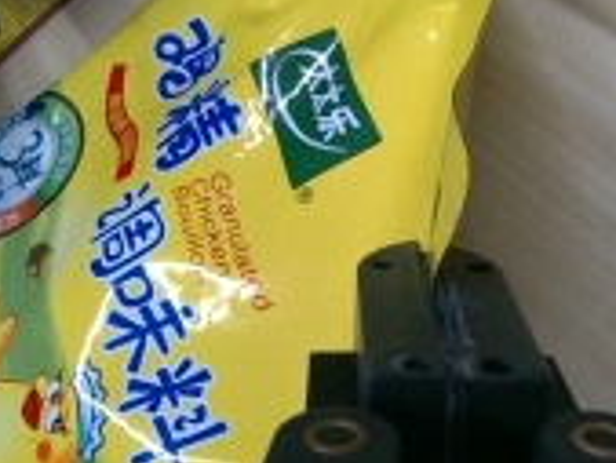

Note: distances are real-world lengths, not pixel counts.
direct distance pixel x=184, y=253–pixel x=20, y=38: 14 cm
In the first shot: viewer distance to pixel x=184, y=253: 16 cm
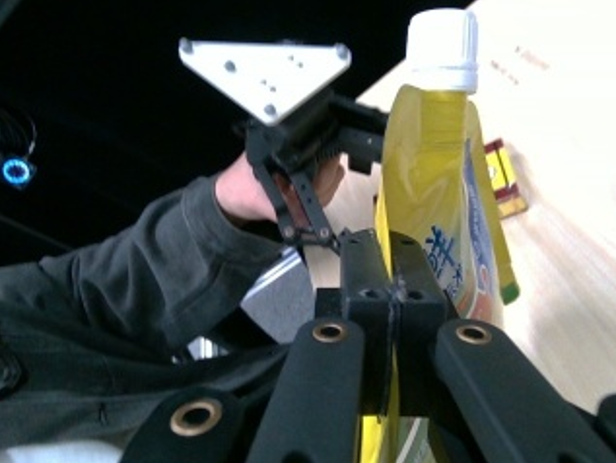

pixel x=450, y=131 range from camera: 14 cm
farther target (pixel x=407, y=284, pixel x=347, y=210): pixel x=347, y=210
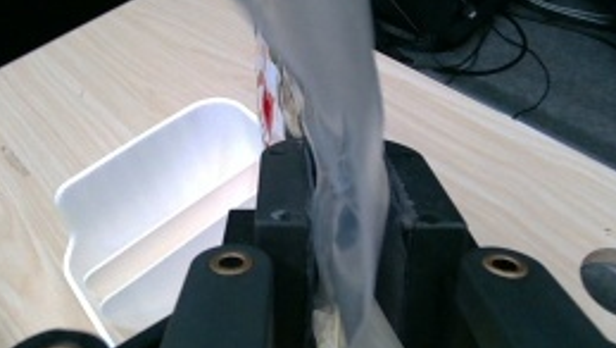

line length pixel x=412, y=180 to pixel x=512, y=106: 143 cm
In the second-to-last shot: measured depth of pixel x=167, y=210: 44 cm
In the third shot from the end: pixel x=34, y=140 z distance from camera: 21 cm
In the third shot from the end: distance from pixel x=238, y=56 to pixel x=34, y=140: 7 cm
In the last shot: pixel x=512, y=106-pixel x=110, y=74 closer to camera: pixel x=110, y=74
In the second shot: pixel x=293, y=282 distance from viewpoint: 143 cm
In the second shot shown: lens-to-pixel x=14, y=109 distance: 123 cm
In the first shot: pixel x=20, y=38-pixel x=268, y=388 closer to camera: pixel x=268, y=388
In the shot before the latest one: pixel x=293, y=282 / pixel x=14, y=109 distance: 95 cm
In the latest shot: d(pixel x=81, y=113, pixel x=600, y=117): 130 cm
